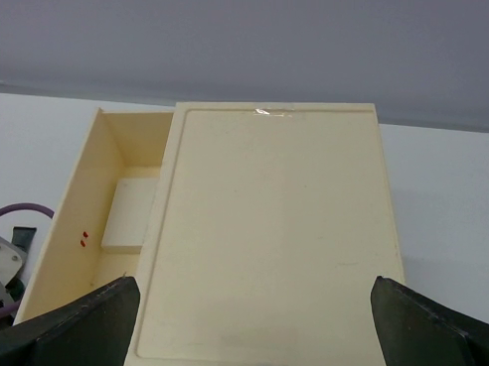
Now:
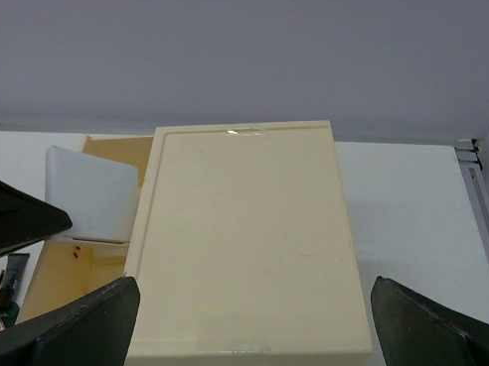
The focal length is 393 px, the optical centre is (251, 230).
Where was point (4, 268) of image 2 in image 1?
[9, 242]
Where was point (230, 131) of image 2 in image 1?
[260, 110]
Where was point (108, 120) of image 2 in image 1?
[123, 87]
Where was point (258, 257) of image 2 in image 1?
[290, 262]
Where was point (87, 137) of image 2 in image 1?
[99, 109]
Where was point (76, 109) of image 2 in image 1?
[88, 74]
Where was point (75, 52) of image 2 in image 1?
[88, 10]
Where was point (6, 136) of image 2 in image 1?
[15, 99]
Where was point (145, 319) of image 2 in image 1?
[159, 329]
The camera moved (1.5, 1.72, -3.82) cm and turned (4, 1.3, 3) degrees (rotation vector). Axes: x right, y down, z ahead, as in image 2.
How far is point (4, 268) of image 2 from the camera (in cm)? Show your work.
In image 1: (9, 242)
Lens distortion: small
With the camera's turn undone = (9, 242) rotated by (-4, -1.3, -3) degrees = (-3, 283)
Parallax in y = 283 - 268 = 15 px
Pixels from centre = 283 - 230 = 53 px
Depth = (focal length * move down - pixels from centre * move ahead) / parallax = (393 * 1.72 - 53 * (-3.82)) / 15 = (675.96 - (-202.46)) / 15 = 878.42 / 15 = 58.6 cm
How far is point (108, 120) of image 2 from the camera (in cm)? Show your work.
In image 1: (123, 87)
Lens distortion: small
With the camera's turn undone = (123, 87) rotated by (-4, -1.3, -3) degrees = (109, 123)
Parallax in y = 123 - 120 = 3 px, too small to triangulate
Depth ~ 76.4 cm
